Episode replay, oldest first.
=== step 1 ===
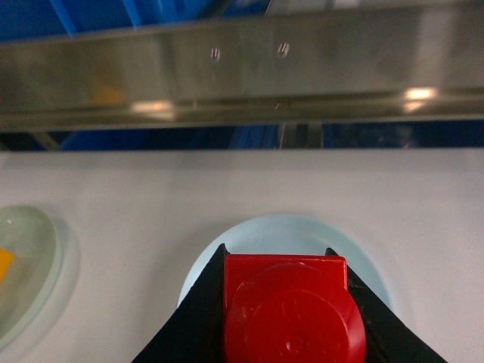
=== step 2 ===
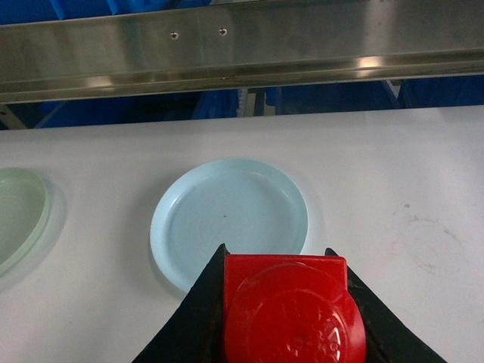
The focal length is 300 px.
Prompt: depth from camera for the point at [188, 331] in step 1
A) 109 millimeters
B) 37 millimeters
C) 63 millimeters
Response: C

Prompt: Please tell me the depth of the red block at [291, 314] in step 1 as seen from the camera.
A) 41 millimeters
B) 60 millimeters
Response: B

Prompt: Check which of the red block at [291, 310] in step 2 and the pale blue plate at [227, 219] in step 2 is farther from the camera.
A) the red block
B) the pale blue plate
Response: B

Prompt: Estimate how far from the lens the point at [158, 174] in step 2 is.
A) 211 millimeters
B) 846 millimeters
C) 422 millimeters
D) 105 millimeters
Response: C

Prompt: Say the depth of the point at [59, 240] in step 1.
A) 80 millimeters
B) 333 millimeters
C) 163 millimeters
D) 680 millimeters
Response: B

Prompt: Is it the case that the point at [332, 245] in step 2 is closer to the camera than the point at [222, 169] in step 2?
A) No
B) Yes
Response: B

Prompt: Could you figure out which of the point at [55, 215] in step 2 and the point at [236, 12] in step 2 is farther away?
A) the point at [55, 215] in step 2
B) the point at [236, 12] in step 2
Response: A

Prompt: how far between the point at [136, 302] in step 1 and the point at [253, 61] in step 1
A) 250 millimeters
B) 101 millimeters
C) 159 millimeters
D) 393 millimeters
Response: A

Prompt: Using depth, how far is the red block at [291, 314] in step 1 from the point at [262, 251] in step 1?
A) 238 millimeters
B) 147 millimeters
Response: A

